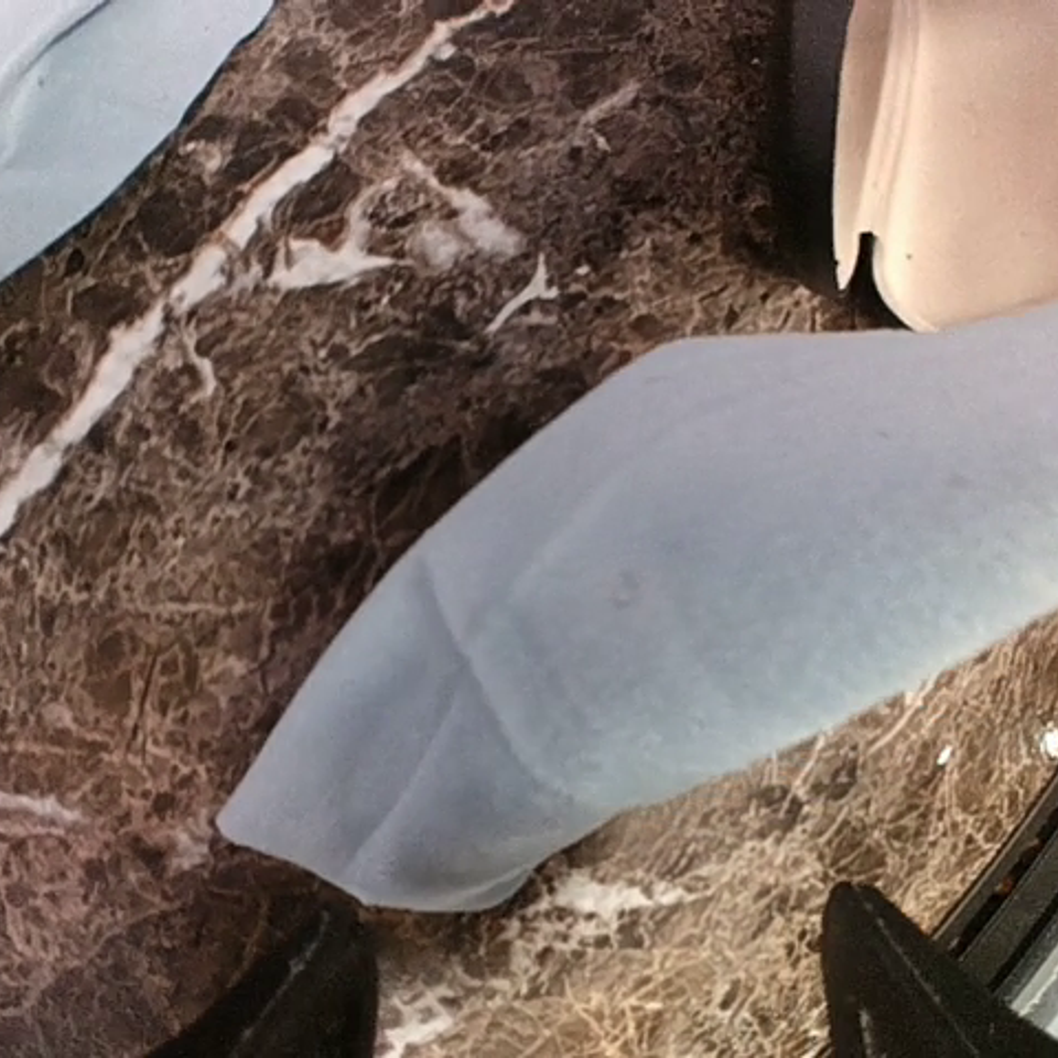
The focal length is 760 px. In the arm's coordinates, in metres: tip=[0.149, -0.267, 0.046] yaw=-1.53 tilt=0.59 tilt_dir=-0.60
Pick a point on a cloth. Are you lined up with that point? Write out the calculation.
Cloth: at (761, 534)
Spot straight below the gripper: (524, 849)
Gap right in the image ≈ -0.002 m
Gap up in the image ≈ 0.051 m
Image right, in the arm's axes = (cos(yaw), sin(yaw)) = (cos(-1.53), sin(-1.53)) = (0.041, -0.999)
Image up, in the arm's axes = (-sin(yaw), cos(yaw)) = (0.999, 0.041)
Move = gap right × image right + gap up × image up = -0.002 × (0.041, -0.999) + 0.051 × (0.999, 0.041) = (0.051, 0.004) m
Goal = tip + move = (0.149, -0.267) + (0.051, 0.004) = (0.200, -0.263) m
Distance to move = √(0.051² + 0.004²) = 0.051 m
Lined up (within 0.02 m)? 0.051 ≥ 0.02, so no
